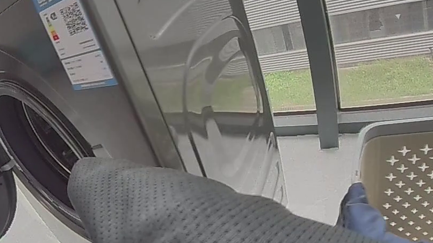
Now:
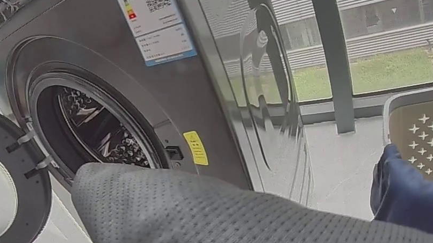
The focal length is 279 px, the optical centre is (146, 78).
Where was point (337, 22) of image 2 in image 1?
[325, 29]
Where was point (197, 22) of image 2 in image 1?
[119, 48]
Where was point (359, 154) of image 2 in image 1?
[341, 173]
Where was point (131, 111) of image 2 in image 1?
[70, 130]
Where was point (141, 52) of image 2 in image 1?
[67, 75]
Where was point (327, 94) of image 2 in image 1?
[311, 106]
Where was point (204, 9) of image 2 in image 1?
[131, 31]
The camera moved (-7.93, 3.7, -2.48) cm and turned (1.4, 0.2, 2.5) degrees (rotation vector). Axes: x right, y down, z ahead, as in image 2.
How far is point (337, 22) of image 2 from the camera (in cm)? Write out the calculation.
Same point in image 1: (325, 29)
Lens distortion: too large to triangulate
Depth ≈ 72.1 cm
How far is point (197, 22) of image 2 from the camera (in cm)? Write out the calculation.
Same point in image 1: (119, 48)
Lens distortion: small
Without the rotation = (119, 48) rotated by (-1.4, -0.2, -2.5) degrees = (117, 56)
Disparity in x = 117 - 197 = -80 px
Pixels from centre = 117 - 146 = -29 px
Depth = (focal length * move right - pixels from centre * move ahead) / disparity = (279 * (-7.93) - (-29) * (-2.48)) / (-80) = (-2212.47 - 71.92) / (-80) = -2284.39 / (-80) = 28.6 cm
